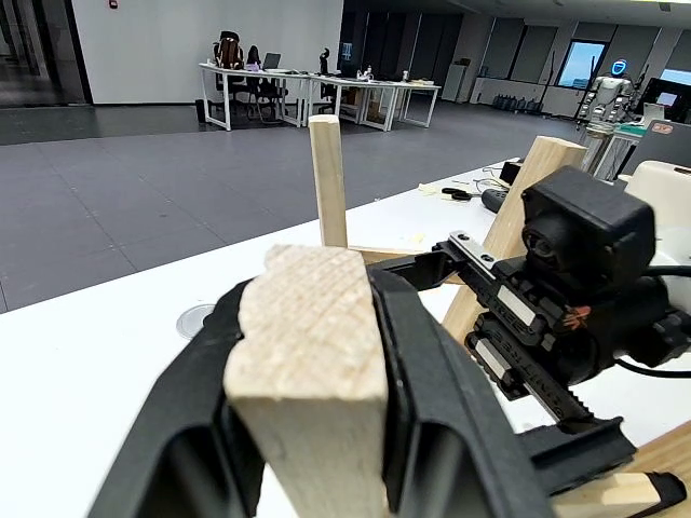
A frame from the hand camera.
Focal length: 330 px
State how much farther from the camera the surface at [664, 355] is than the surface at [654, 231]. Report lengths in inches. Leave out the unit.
1.1

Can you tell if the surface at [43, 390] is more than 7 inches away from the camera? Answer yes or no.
Yes.

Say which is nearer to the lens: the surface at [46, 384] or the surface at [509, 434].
surface at [509, 434]

